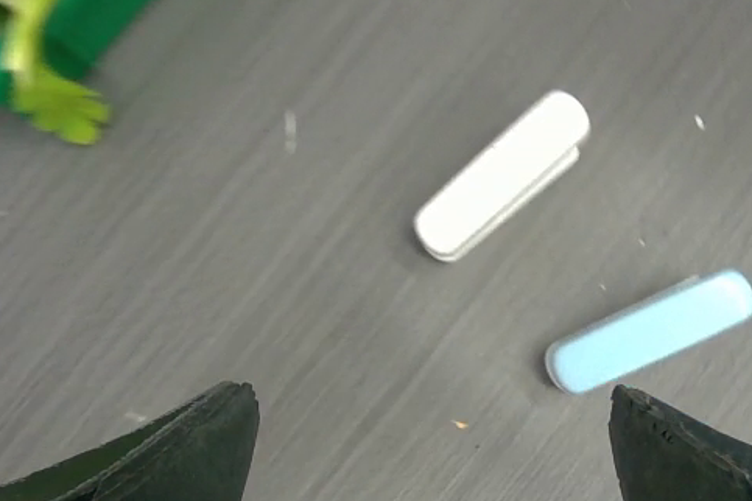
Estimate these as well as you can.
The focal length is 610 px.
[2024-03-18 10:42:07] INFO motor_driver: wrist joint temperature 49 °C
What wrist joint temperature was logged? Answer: The logged wrist joint temperature was 49 °C.
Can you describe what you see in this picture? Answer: I see a white and a light blue elongated object with rounded ends, which look like small staplers or clips, lying on a grey streaked surface, with part of something green in the top left corner and my dark gripper fingers at the bottom.
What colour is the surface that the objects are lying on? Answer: The surface is grey.
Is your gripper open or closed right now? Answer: My gripper is open.
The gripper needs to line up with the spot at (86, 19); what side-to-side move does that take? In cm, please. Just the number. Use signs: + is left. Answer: 19.0
